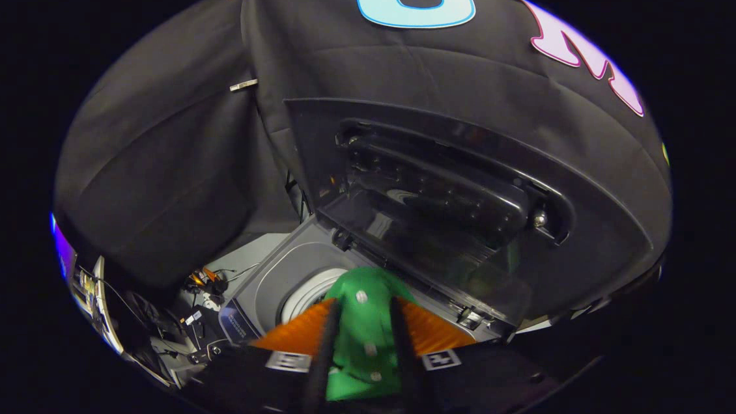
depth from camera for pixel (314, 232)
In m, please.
Estimated at 0.337 metres.
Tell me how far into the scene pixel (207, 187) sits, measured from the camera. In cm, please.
About 77.9 centimetres.
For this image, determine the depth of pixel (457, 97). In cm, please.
Maybe 39.9 centimetres.
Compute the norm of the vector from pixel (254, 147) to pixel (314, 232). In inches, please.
Close to 30.7 inches.
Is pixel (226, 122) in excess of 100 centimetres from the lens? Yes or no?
no
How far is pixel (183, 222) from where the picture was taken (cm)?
Roughly 73.4 centimetres from the viewpoint.
